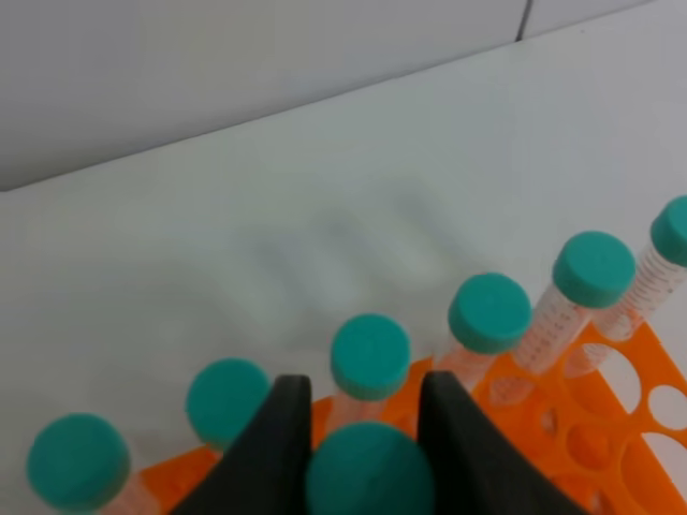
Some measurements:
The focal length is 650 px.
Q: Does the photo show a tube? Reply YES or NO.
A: YES
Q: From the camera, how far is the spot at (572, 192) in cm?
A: roughly 37.9 centimeters
